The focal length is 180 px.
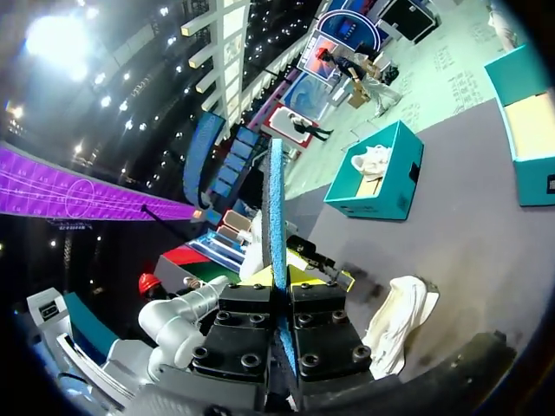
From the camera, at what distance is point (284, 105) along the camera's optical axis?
722.5 cm

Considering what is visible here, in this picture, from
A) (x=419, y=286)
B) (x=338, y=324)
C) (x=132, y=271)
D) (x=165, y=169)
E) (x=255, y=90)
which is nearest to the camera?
(x=338, y=324)

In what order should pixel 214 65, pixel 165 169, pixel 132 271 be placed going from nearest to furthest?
pixel 132 271, pixel 214 65, pixel 165 169

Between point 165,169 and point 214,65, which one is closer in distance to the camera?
point 214,65

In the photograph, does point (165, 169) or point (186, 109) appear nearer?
point (186, 109)

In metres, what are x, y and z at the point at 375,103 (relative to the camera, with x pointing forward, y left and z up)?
(3.207, -2.019, 2.066)

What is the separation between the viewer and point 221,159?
7540 mm

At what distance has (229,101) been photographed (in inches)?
283.39

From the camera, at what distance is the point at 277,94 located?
7.382 meters

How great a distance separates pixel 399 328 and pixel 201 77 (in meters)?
7.906

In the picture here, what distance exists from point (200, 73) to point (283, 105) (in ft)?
12.345

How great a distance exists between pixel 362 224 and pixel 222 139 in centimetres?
791.9

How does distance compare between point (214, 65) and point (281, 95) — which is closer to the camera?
point (214, 65)

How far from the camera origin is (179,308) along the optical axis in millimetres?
408

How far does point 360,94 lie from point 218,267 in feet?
22.661

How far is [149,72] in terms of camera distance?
11.205 feet

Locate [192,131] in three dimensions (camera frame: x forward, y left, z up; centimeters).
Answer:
(684.6, 383.1, 291.7)

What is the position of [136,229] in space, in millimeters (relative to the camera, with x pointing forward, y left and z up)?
(5930, 6127, -1271)

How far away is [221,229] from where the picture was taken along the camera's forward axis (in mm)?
7629

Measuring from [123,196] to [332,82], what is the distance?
9373 mm

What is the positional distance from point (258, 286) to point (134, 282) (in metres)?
7.173

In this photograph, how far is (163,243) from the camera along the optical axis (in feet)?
20.064

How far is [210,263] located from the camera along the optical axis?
584.4 centimetres
